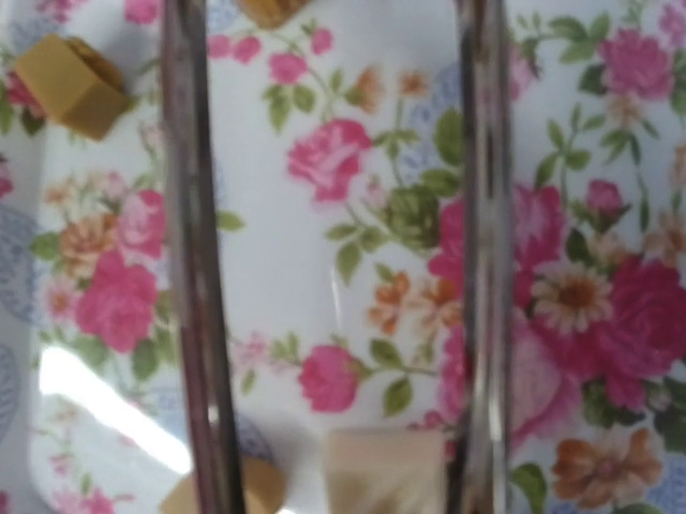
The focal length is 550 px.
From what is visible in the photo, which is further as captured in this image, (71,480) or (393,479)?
(71,480)

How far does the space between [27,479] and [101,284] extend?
6.2cm

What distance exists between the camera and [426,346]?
11.7cm

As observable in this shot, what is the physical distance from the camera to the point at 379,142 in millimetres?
119

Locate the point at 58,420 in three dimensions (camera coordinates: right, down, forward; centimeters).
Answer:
(-7.6, 4.4, 13.5)

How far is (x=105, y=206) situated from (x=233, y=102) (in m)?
0.042

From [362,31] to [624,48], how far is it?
0.060 meters

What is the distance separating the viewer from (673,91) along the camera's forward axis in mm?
108

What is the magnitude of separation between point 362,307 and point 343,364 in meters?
0.013

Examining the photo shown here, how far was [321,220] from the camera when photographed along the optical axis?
122 mm

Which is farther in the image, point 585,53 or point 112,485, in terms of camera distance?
point 112,485

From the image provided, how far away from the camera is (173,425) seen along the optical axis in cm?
12.9

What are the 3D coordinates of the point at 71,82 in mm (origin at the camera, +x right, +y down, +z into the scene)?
(-61, -40, 115)

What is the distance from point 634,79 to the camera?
0.109 meters

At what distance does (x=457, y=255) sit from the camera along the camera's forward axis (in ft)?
0.380

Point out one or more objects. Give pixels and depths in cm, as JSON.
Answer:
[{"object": "tray", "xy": [333, 269], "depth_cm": 12.1}]

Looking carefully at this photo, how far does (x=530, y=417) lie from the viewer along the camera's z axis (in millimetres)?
113
